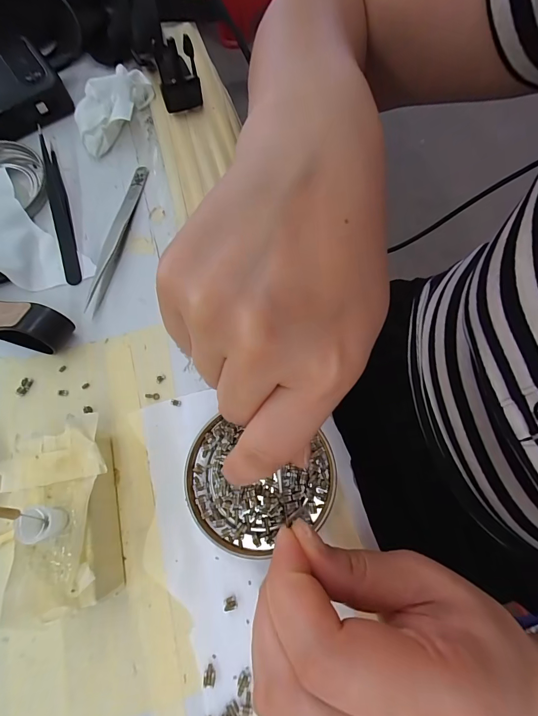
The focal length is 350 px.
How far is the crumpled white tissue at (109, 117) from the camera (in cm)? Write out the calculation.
Opposite edges: (143, 72), (82, 143)
True size parallel to the image plane ~ 7.3 cm
Size in the image = sqrt((143 - 82)**2 + (143 - 72)**2) = 94 px
Distance = focal length * true size / size in the image = 350 * 7.3 / 94 = 27.2 cm
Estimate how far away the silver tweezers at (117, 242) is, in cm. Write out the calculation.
Opposite edges: (141, 166), (89, 317)
True size parallel to the image plane ~ 11.3 cm
Size in the image = sqrt((141 - 89)**2 + (317 - 166)**2) = 160 px
Distance = focal length * true size / size in the image = 350 * 11.3 / 160 = 24.7 cm
